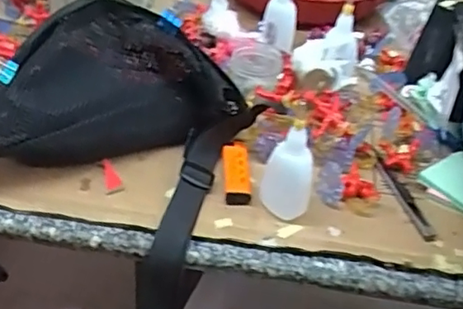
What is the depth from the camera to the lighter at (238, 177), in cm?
52.1
